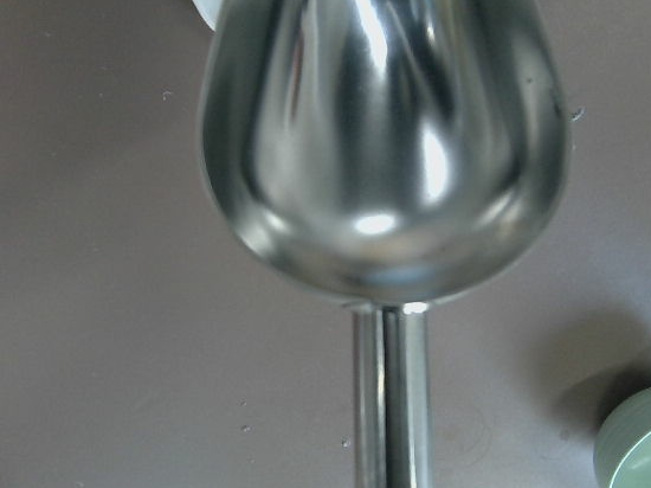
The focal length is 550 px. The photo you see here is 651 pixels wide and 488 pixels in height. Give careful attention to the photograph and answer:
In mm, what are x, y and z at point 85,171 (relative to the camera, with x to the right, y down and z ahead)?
(-134, -41, 311)

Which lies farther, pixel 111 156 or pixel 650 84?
pixel 650 84

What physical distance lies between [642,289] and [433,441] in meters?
0.195

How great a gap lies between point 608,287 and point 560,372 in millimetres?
77

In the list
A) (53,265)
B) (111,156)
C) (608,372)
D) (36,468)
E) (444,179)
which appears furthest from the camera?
(608,372)

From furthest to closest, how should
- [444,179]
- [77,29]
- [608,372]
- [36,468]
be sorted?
1. [608,372]
2. [36,468]
3. [77,29]
4. [444,179]

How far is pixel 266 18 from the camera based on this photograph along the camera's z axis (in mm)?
166

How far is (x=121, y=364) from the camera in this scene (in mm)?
363

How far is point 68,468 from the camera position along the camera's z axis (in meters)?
0.391

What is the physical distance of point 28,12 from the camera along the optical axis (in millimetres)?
277

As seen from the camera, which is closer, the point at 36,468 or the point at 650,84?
the point at 650,84

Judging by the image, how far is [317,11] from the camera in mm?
166

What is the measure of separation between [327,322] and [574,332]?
188 millimetres

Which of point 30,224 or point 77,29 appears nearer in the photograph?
point 77,29

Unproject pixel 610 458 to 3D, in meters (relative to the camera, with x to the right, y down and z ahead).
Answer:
(0.211, 0.160, 0.397)

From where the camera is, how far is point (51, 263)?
330mm

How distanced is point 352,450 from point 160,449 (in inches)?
5.61

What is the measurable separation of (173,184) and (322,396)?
0.185 meters

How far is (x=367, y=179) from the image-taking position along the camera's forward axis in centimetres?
14.7

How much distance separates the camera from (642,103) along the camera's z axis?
1.106ft

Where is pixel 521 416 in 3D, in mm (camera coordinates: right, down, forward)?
(157, 138, 431)

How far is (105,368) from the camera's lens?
1.193 ft

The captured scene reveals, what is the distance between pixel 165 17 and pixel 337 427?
297 millimetres
